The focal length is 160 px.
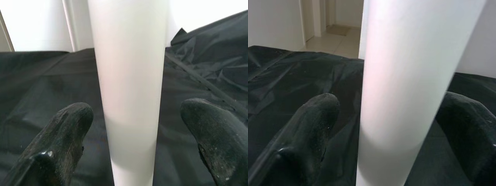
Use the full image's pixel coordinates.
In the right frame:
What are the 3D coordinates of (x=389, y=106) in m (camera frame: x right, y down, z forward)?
(0.007, 0.006, 0.065)

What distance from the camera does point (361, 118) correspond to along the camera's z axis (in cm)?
8.0

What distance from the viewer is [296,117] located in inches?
2.54

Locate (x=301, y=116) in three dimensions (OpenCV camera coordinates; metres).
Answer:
(-0.030, 0.010, 0.065)

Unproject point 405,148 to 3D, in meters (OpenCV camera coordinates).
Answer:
(0.015, 0.027, 0.076)

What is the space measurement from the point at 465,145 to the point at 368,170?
0.05m

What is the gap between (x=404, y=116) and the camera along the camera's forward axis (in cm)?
6.6

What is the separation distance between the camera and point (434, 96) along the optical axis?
0.208 ft

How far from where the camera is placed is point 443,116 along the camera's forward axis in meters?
0.08

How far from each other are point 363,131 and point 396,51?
0.04m

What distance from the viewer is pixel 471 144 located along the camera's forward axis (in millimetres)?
64

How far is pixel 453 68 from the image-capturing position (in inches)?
2.41

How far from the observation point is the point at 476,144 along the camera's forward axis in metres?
0.06

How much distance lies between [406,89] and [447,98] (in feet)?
0.10

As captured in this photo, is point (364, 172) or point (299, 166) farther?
point (364, 172)

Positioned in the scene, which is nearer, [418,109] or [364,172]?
[418,109]

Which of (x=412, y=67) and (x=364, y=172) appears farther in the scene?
(x=364, y=172)

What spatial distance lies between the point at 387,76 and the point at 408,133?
2.8 centimetres

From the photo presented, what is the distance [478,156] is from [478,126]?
0.01m

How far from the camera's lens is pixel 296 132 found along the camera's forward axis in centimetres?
5.9
